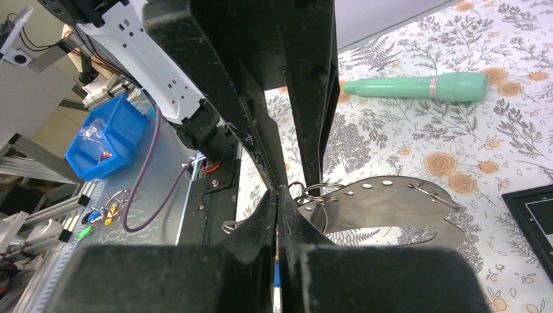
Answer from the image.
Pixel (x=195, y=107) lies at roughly 0.50 m from the camera.
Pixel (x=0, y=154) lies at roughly 1.89 m from the camera.
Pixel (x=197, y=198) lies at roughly 0.58 m from the camera.
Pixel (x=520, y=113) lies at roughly 0.38 m from the camera.
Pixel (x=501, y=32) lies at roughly 0.48 m from the camera.
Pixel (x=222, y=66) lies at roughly 0.12 m from the camera.
